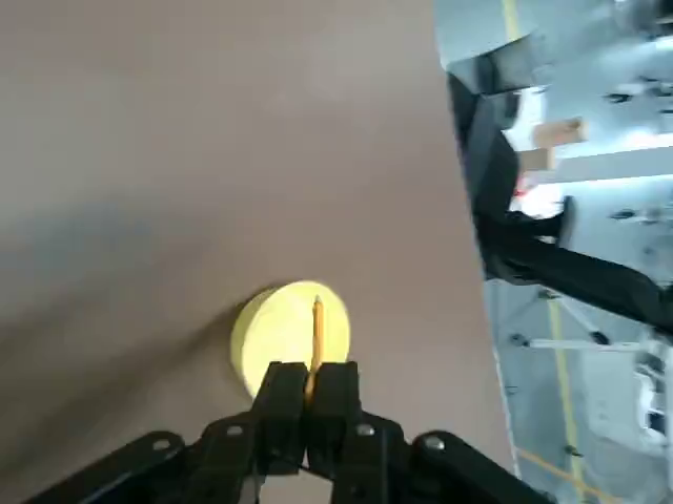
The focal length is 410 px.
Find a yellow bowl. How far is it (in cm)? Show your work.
Pixel: (274, 324)
Edges: (232, 354), (345, 310)
Span in the image = sqrt((345 - 232)**2 + (354 - 310)**2) = 121 px
Physical span ~ 11.5 cm
Distance from the camera = focal length * physical span / span in the image = 410 * 11.5 / 121 = 39.0 cm
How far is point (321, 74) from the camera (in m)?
0.43
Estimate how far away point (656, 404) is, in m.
2.17
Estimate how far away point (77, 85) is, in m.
0.28
